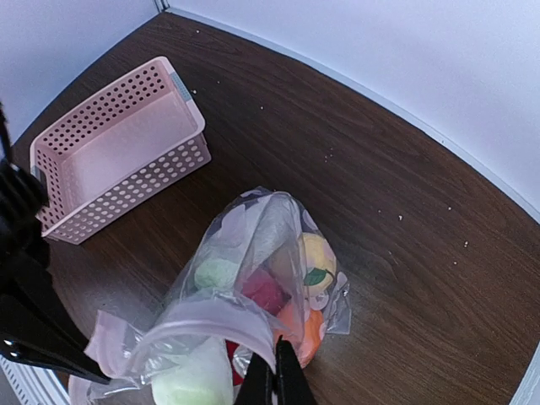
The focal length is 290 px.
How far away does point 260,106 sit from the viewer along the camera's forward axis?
46.4 cm

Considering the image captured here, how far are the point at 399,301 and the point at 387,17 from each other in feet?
1.322

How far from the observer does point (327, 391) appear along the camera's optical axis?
29.5 centimetres

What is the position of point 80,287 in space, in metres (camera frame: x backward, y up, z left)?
(-0.363, -0.135, 0.302)

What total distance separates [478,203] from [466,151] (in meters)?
0.103

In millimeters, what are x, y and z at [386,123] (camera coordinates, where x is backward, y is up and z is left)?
(-437, 127, -186)

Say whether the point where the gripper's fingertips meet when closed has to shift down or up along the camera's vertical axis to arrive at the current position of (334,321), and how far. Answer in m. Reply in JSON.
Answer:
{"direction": "down", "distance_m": 0.095}

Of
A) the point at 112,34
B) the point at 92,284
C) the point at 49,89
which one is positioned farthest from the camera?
the point at 112,34

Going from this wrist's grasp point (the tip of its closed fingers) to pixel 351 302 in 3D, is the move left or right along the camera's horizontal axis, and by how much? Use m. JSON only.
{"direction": "right", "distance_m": 0.095}

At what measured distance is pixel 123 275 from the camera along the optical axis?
368mm

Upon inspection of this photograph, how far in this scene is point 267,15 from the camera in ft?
1.620

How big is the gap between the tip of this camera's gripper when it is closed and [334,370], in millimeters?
272

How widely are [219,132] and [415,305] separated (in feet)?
1.273

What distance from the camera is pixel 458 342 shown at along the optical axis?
0.982 feet

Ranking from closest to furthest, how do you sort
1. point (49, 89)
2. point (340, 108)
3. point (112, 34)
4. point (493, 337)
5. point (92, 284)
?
1. point (493, 337)
2. point (92, 284)
3. point (340, 108)
4. point (49, 89)
5. point (112, 34)

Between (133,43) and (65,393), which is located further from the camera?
(133,43)

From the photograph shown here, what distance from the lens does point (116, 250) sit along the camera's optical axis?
0.384m

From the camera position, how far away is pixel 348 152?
1.375 feet

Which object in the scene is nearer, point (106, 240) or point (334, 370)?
point (334, 370)

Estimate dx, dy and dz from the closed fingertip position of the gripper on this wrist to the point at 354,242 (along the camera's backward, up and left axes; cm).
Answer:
(-27.4, -0.1, -10.5)

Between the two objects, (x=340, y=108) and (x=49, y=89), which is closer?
(x=340, y=108)

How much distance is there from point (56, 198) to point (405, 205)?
55.4cm

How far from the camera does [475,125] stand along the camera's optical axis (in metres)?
0.370

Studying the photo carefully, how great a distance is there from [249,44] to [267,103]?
0.182 metres

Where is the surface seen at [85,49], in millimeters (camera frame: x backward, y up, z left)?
(-563, 396, 493)

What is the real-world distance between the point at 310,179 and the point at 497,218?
0.313 metres

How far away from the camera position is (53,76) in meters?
0.530
